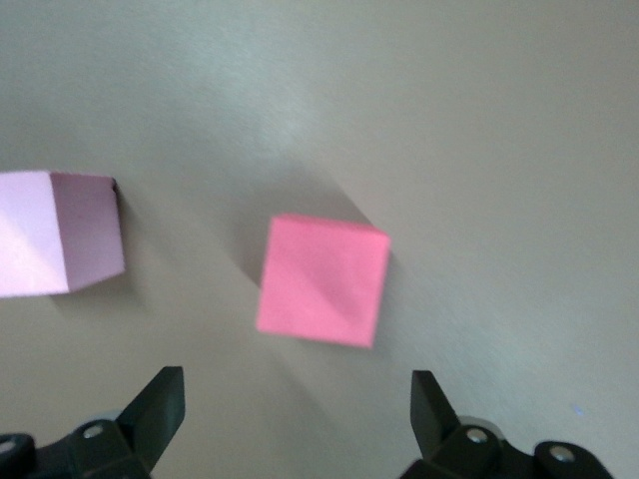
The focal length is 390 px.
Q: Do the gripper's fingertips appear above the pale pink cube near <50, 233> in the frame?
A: No
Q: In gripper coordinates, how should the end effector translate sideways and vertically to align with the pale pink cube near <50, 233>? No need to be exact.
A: Left by 13 cm, then up by 6 cm
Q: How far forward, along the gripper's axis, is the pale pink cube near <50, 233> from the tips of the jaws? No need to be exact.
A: About 4 cm
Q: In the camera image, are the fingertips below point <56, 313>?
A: Yes
